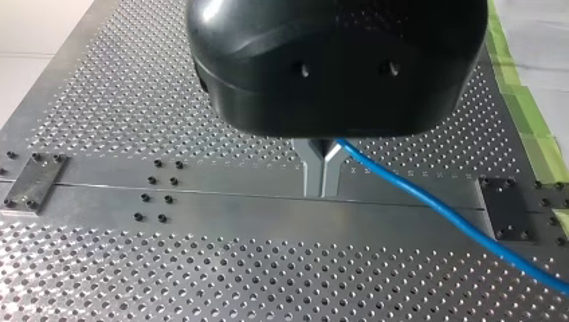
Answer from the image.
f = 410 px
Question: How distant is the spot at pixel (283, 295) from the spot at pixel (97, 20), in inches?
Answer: 26.8 in

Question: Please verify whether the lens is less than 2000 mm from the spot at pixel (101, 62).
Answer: yes

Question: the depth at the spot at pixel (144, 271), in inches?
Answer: 18.6 in

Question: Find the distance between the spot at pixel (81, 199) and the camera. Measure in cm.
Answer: 53.7 cm

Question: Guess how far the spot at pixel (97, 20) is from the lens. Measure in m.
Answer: 0.815 m

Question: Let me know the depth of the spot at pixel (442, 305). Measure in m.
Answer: 0.452 m

